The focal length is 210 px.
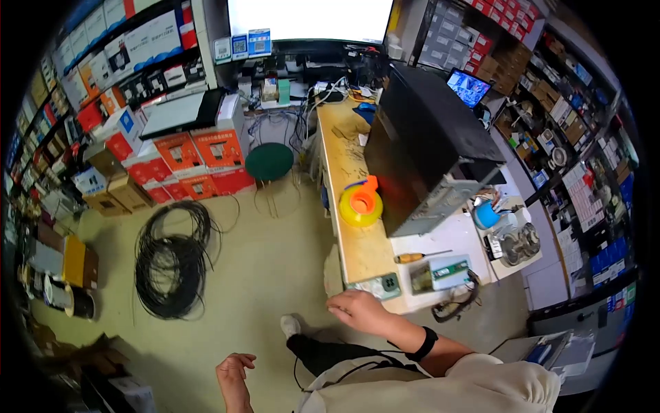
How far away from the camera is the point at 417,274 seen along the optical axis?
22.19 inches

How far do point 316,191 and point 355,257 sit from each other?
3.308 feet

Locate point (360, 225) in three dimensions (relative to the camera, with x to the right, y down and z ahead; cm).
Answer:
(11.7, 3.3, 68.3)

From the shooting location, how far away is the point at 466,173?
71.3cm

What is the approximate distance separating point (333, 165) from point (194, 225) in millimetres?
1116

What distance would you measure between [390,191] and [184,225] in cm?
139.6

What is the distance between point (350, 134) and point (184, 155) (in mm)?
956

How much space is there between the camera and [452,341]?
0.29 m

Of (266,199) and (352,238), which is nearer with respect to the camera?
(352,238)

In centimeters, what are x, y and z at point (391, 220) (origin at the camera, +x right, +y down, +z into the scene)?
(21.2, 1.7, 64.2)

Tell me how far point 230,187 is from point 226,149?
1.426 feet

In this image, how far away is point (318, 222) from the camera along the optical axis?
1.49m

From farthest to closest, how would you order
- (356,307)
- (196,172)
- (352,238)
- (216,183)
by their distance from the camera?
(216,183) → (196,172) → (352,238) → (356,307)

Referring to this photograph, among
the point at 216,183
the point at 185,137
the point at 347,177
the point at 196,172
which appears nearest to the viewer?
the point at 347,177

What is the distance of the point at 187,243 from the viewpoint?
4.026ft

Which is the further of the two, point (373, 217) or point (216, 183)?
point (216, 183)

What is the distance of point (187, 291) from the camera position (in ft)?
3.69

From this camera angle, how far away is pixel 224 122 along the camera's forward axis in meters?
0.89

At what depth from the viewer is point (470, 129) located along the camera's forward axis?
1.170ft

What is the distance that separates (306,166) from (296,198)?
0.33 metres

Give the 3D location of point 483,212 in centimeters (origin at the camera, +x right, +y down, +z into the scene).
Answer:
(65.1, -1.3, 68.2)

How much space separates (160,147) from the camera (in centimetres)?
89.5

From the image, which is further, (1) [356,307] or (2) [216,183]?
(2) [216,183]
